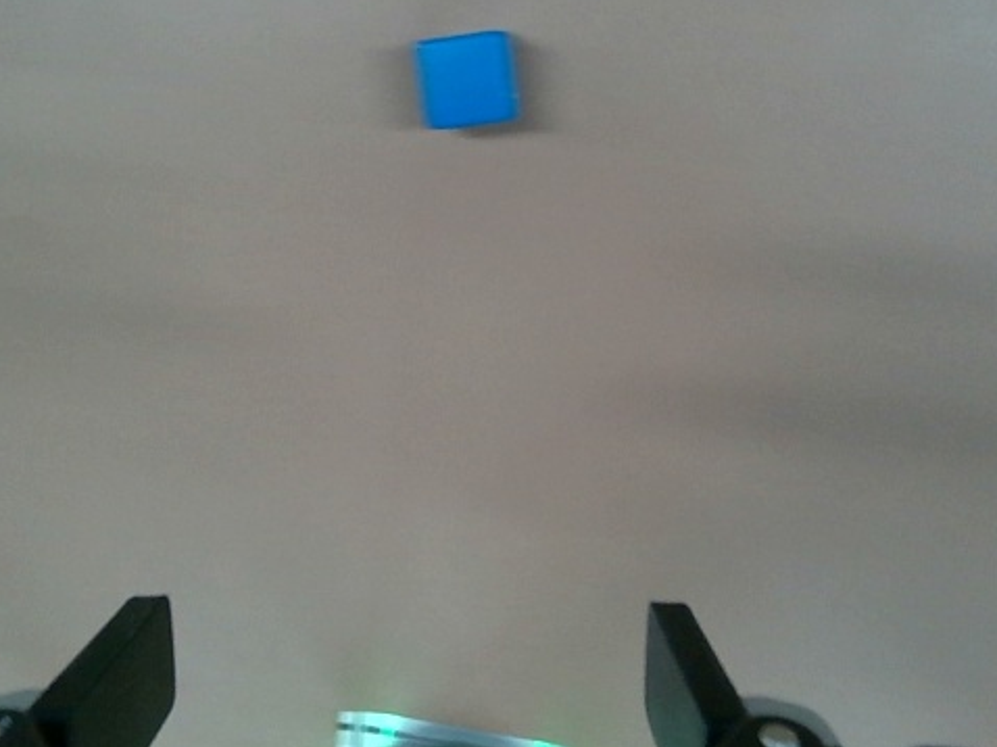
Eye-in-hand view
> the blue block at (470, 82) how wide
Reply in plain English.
The blue block at (470, 82) is approximately 5.1 centimetres in width.
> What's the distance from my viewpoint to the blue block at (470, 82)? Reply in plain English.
The camera sees the blue block at (470, 82) at a depth of 44.9 centimetres.
